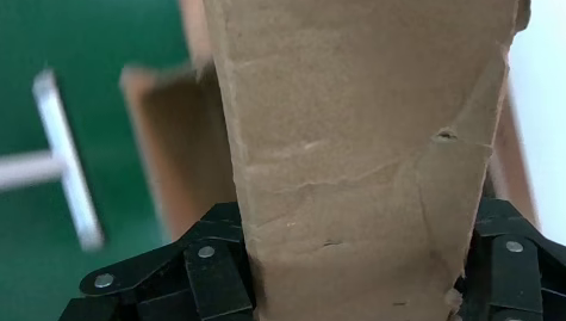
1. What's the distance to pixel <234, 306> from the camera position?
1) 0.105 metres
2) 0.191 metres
1)
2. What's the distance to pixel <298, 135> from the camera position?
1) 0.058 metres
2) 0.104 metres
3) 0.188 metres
2)
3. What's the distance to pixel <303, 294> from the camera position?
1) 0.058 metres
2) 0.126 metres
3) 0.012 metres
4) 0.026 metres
2)
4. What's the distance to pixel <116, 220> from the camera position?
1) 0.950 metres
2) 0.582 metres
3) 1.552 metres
2)
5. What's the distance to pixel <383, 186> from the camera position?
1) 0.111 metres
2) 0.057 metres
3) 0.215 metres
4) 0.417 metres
1)
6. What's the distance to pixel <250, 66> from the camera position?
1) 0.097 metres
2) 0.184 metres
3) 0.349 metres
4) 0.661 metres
1)
